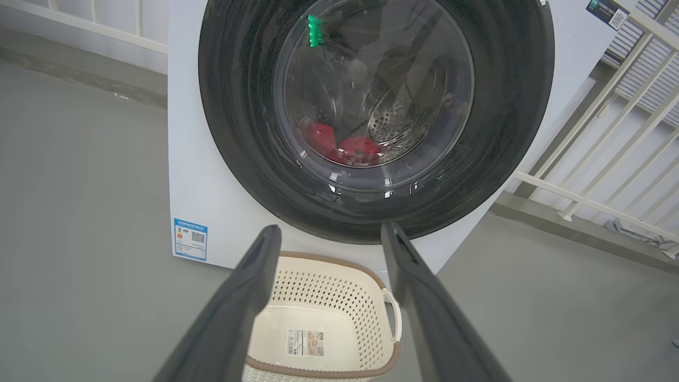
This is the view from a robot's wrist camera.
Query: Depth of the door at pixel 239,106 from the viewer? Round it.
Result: around 35 centimetres
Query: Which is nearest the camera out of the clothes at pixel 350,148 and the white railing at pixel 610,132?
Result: the clothes
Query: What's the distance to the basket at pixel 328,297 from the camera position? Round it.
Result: around 57 centimetres
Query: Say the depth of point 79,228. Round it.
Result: around 53 centimetres
